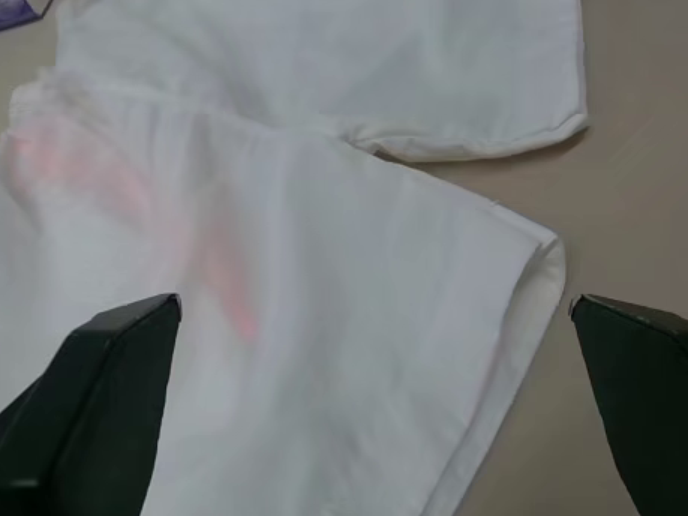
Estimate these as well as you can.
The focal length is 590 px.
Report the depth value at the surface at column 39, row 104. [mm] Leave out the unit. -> 347
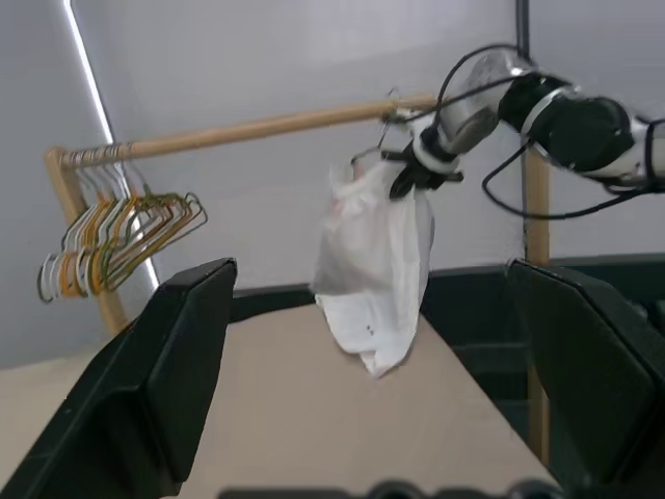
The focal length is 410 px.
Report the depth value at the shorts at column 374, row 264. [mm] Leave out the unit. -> 612
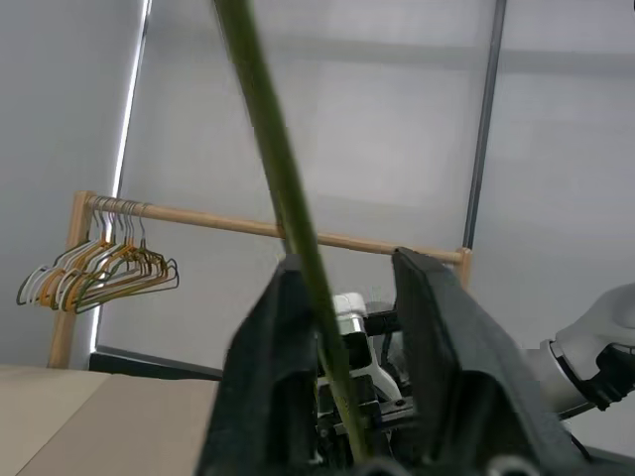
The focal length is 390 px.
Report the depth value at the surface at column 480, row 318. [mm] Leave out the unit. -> 69
